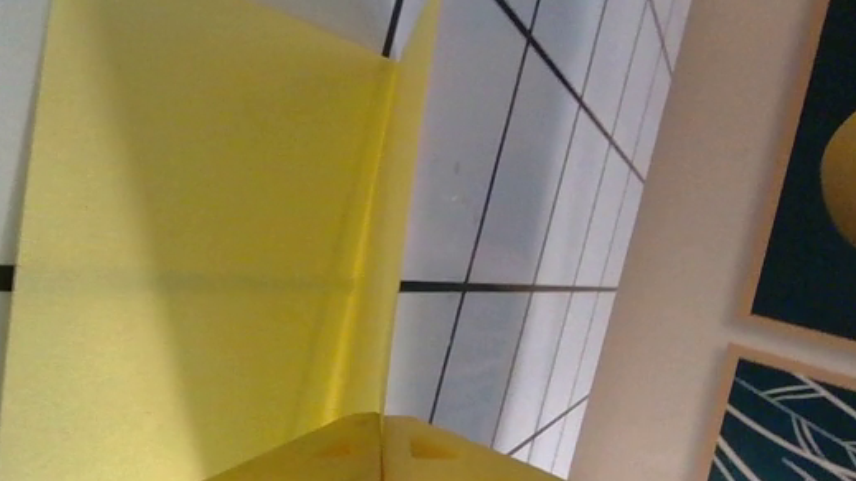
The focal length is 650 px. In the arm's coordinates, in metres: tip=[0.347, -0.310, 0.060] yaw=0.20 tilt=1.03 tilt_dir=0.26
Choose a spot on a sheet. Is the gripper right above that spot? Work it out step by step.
Sheet: at (396, 221)
Going straight down, the gripper lands at: (138, 343)
Gap right in the picture: about 0.068 m
Gap up in the picture: about 0.000 m
Picture right, in the arm's axes = (cos(yaw), sin(yaw)) = (cos(0.20), sin(0.20)) = (0.980, 0.199)
Picture up, in the arm's axes = (-sin(yaw), cos(yaw)) = (-0.199, 0.980)
Move = gap right * picture right + gap up * picture up = 0.068 * (0.980, 0.199) + 0.000 * (-0.199, 0.980) = (0.067, 0.014) m
Goal = tip + move = (0.347, -0.310) + (0.067, 0.014) = (0.414, -0.296) m
Distance to move = sqrt(0.067^2 + 0.014^2) = 0.068 m
Lined up (within 0.02 m)? 0.068 >= 0.02, so no
